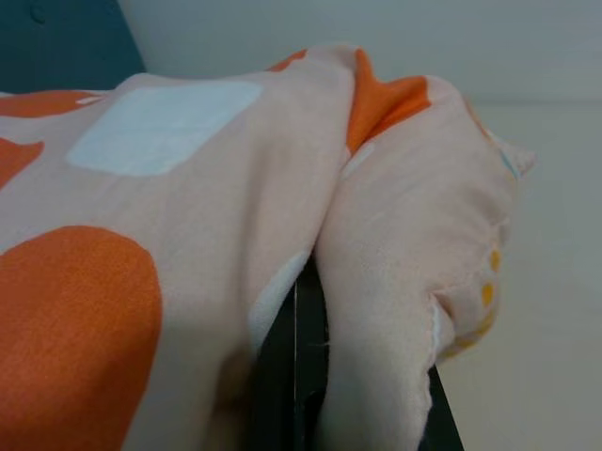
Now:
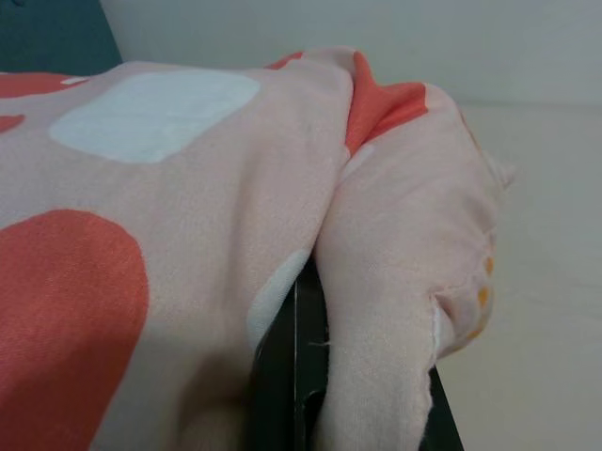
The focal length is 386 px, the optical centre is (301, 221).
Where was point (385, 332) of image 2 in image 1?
moved
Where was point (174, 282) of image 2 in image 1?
moved
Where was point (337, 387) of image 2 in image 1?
moved
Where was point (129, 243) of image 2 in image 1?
moved
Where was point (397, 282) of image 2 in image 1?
moved
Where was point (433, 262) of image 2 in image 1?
moved
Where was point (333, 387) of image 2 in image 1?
moved
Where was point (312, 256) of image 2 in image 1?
moved
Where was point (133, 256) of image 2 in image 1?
moved
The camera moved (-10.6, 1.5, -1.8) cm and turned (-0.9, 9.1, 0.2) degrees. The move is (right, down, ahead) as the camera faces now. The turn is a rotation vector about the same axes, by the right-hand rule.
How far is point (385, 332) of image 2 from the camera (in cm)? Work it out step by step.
In image 1: it moved, so can't triangulate
Depth ≈ 6.3 cm
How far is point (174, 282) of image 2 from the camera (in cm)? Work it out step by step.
In image 1: it moved, so can't triangulate
Depth ≈ 6.8 cm
